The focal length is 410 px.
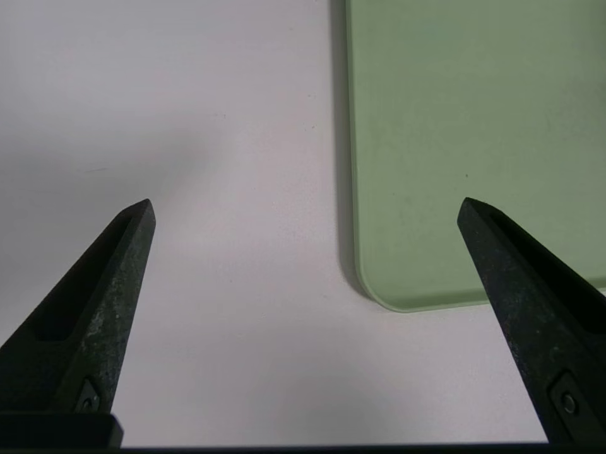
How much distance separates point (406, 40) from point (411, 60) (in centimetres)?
1.4

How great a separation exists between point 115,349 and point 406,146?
0.23 meters

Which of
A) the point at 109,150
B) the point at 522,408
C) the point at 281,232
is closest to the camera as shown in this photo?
the point at 109,150

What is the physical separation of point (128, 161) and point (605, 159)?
33.8cm

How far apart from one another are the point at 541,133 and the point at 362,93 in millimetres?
140

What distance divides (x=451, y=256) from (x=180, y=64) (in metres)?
0.21

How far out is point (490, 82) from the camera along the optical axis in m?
0.29

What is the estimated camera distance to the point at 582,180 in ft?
1.03

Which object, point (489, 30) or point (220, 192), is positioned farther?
point (489, 30)

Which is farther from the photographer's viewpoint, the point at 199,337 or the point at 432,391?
the point at 432,391

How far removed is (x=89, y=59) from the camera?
213mm

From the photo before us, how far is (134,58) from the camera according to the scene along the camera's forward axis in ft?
0.72

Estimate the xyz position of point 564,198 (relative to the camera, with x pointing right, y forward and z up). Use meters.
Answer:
(0.189, 0.309, 0.021)

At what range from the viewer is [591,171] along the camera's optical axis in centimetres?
31.6

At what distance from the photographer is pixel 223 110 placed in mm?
235

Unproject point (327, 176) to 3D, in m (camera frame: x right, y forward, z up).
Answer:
(0.015, 0.255, 0.032)

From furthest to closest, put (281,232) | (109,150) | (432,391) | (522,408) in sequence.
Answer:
(522,408), (432,391), (281,232), (109,150)

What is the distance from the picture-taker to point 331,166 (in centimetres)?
25.5

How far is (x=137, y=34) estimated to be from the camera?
0.724 feet

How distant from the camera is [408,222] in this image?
27.1cm

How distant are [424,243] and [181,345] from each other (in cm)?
16.6

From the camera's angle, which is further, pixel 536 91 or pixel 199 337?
pixel 536 91

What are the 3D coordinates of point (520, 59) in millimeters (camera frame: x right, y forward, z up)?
(153, 296, 118)
